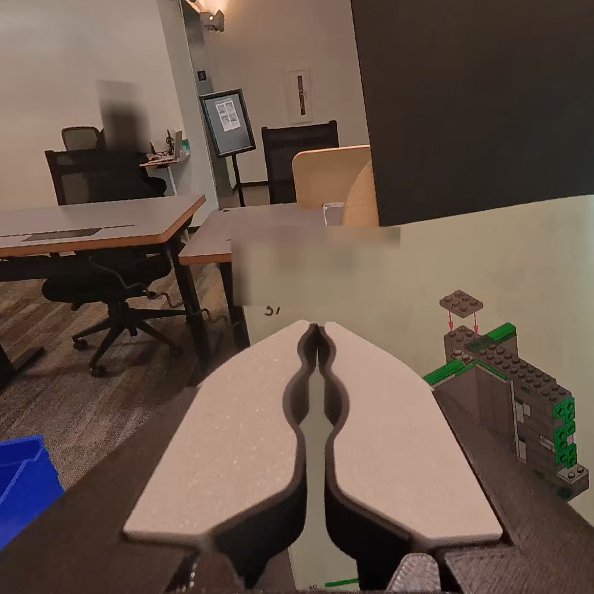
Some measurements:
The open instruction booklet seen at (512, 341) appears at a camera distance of 17.4 cm.
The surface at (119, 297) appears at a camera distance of 202.2 cm.
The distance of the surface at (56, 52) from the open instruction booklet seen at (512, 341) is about 482.9 cm.
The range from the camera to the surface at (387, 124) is 18.5 cm.
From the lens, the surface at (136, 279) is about 197.4 cm away.
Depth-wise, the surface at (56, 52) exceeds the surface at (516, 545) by 388.9 cm.
